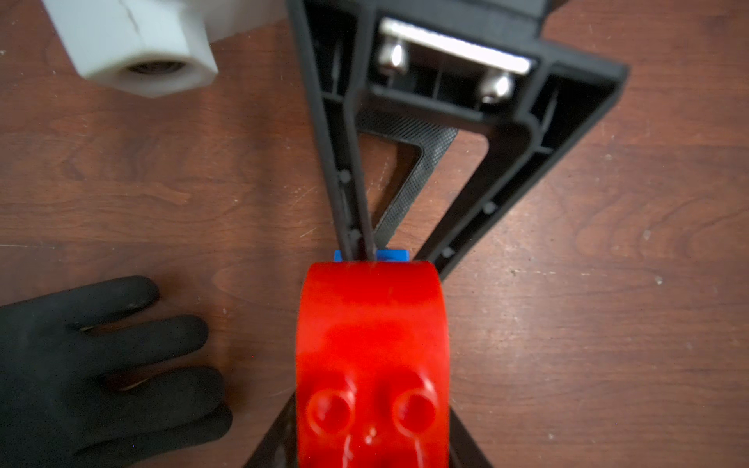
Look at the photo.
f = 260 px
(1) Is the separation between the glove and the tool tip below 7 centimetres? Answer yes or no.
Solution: no
